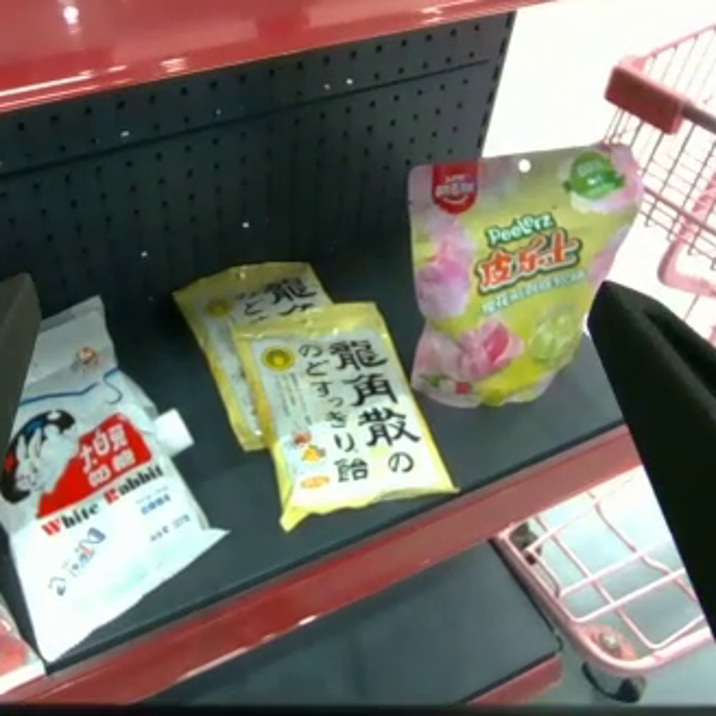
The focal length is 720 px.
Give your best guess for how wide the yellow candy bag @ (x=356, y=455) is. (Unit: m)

About 0.120 m

